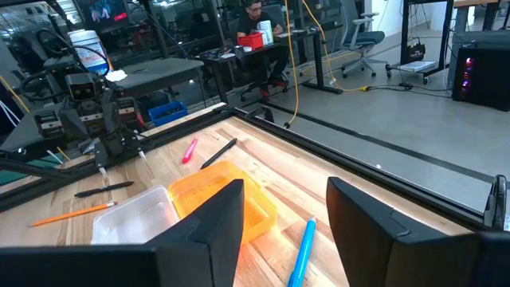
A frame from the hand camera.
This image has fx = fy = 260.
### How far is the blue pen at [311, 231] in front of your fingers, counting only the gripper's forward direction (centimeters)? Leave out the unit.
20.2

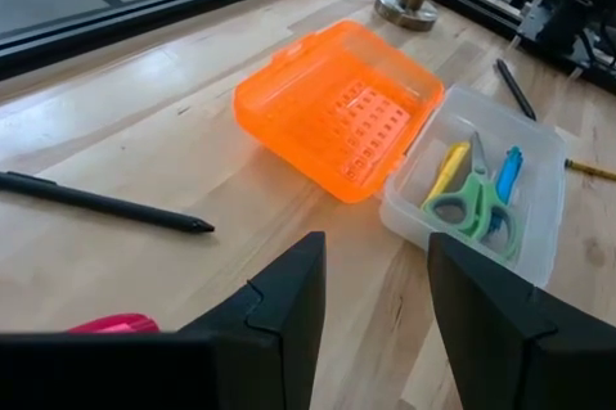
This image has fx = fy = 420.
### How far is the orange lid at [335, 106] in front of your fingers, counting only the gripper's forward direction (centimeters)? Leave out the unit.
30.6

